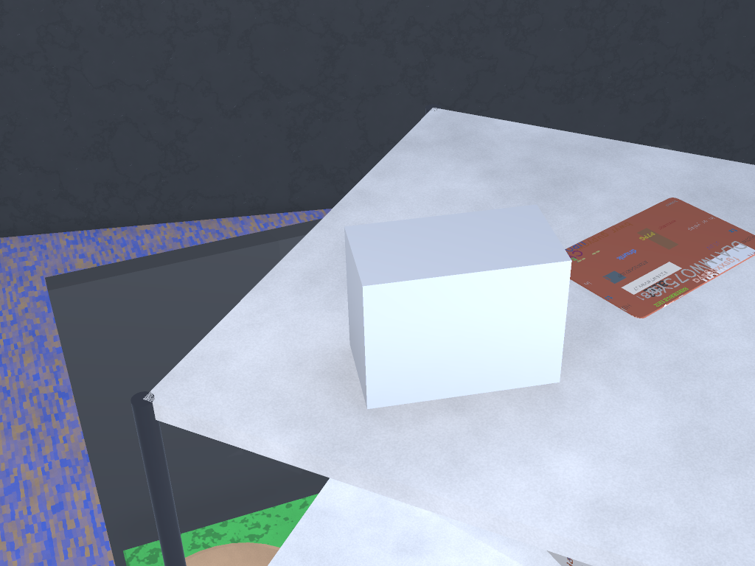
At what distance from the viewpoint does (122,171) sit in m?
3.002

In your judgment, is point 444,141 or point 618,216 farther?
point 444,141

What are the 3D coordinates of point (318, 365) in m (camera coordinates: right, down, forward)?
(-0.022, 0.031, 0.389)

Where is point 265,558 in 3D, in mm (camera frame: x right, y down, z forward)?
(-93, 229, 863)

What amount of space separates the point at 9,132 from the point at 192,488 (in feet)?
7.155

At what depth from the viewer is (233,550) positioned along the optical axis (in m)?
0.862

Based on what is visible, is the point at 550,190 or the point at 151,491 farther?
the point at 550,190

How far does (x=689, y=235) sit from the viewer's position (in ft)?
1.496

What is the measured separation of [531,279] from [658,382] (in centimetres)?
6.8

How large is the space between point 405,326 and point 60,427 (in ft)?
7.141

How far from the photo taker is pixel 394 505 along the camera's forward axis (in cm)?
54.1

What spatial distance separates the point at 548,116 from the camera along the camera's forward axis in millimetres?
3090

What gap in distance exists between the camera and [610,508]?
0.326 meters

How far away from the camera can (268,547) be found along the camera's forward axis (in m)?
0.858

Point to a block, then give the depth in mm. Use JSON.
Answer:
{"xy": [456, 304], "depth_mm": 349}

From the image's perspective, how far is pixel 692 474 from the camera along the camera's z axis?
0.337m

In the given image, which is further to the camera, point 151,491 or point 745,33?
point 745,33

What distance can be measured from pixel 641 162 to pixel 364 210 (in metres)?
0.143
